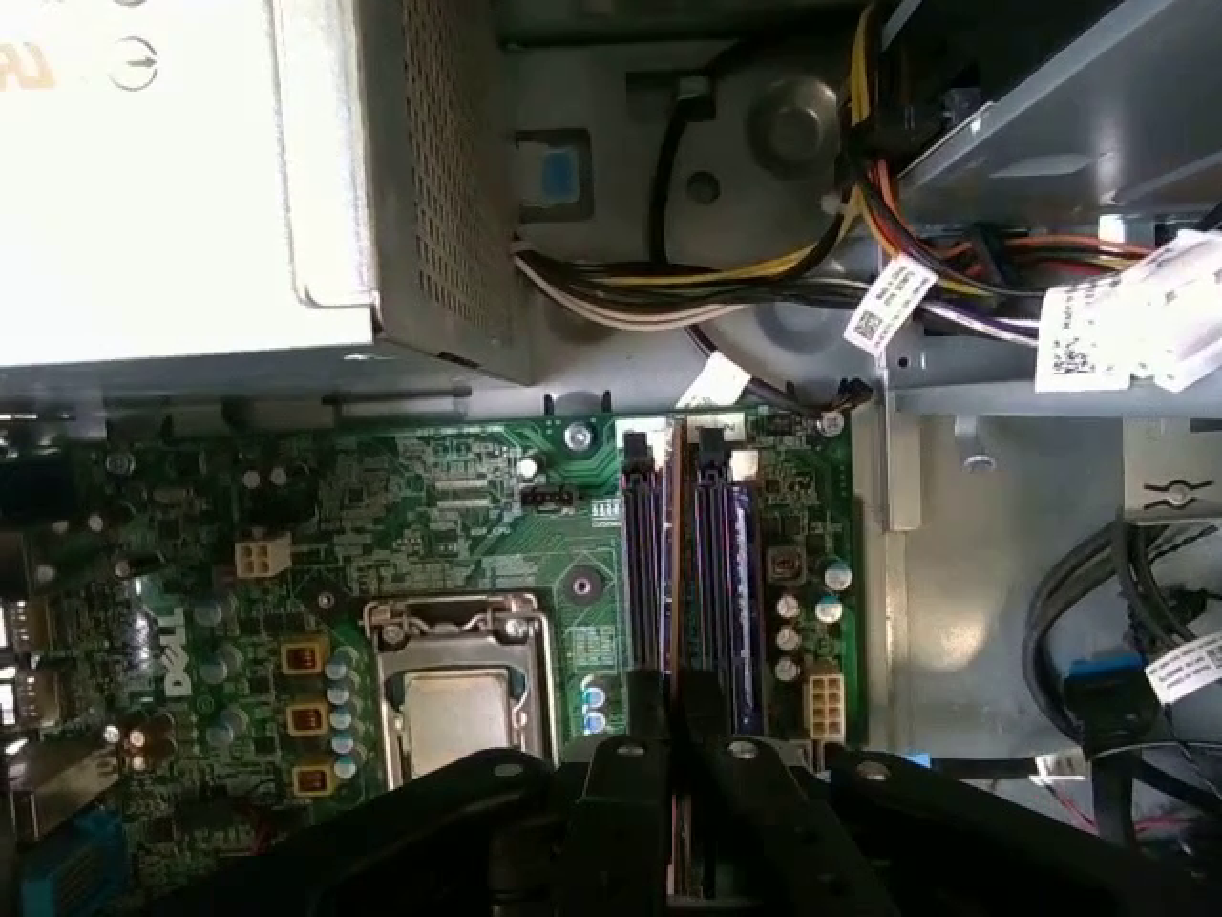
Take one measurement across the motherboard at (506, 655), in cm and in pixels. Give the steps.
Physical size ≈ 24.7 cm
Endpoints: (14, 679), (859, 638)
Size in pixels = √((859 - 14)² + (679 - 638)²) = 846 px
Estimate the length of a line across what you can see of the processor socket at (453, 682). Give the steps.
Physical size ≈ 5.0 cm
Endpoints: (380, 694), (552, 668)
Size in pixels = √((552 - 380)² + (694 - 668)²) = 174 px
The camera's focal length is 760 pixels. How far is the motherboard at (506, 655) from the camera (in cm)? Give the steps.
Depth = focal length × physical size / size in pixels = 760 × 24.7 / 846 = 22.2 cm
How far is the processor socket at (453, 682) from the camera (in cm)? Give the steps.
Depth = focal length × physical size / size in pixels = 760 × 5.0 / 174 = 21.8 cm
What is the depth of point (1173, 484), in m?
0.176
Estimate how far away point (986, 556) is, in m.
0.238
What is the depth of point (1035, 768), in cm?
21.3
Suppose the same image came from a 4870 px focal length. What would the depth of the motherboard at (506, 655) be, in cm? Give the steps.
Depth = focal length × physical size / size in pixels = 4870 × 24.7 / 846 = 142.2 cm
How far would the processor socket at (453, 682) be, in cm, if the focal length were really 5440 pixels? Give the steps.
Depth = focal length × physical size / size in pixels = 5440 × 5.0 / 174 = 156.3 cm
